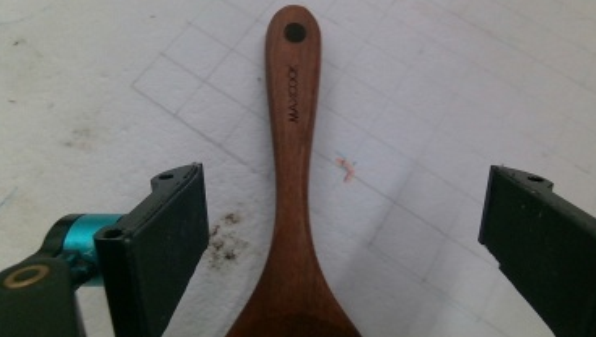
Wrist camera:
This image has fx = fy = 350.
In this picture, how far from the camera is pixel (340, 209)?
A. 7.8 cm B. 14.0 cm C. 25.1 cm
B.

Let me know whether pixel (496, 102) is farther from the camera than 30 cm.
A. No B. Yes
A.

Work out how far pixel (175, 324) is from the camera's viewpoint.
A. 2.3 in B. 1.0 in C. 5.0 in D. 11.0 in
C.

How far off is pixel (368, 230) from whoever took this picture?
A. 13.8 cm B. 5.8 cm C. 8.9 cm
A.

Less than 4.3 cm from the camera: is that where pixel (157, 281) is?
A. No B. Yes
A.

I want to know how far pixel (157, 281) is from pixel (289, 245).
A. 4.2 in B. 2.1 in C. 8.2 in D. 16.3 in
B.

